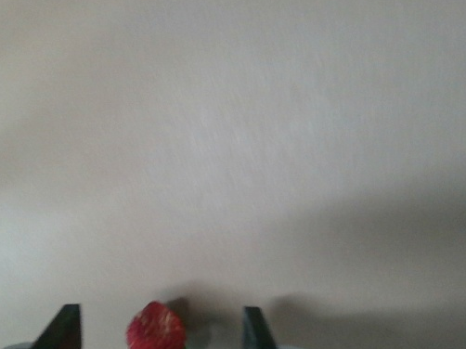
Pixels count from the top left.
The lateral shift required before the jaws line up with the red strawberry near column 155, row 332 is 0.005 m left.
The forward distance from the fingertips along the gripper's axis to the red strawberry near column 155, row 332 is 0.006 m.
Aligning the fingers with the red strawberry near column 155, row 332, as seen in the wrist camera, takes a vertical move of 0.009 m down.
